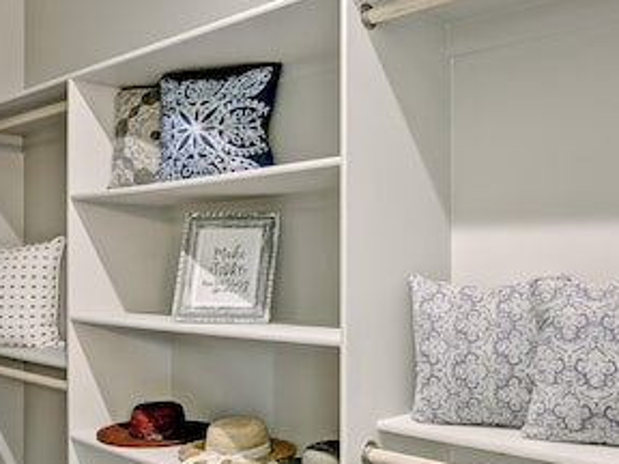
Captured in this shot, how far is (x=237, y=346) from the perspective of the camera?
231 centimetres

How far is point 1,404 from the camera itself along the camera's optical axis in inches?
132

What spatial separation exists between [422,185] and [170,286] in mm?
1165

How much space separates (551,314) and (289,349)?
37.3 inches

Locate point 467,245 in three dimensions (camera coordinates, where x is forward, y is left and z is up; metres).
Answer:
(1.70, -0.37, -0.03)

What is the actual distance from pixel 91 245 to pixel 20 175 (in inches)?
48.7

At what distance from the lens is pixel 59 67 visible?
3.26 metres

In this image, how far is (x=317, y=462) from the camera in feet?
5.48

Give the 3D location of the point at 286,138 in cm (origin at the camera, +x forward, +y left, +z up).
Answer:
(213, 6, 26)

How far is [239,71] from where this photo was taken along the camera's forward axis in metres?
2.10

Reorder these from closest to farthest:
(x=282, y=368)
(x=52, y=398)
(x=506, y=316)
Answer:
(x=506, y=316)
(x=282, y=368)
(x=52, y=398)

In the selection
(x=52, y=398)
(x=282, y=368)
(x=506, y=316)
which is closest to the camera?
(x=506, y=316)

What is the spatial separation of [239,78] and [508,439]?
122 cm

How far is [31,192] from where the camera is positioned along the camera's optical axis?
3.38 m

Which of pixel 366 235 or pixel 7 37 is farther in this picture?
pixel 7 37

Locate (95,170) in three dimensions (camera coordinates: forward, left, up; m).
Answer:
(2.43, 0.67, 0.19)

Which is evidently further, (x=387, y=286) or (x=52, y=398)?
(x=52, y=398)

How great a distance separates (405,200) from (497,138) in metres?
0.26

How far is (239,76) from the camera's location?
2078 millimetres

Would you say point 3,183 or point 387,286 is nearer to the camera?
point 387,286

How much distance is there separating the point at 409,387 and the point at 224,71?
104 centimetres

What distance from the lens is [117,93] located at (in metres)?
2.48

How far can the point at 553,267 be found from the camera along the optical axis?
155cm
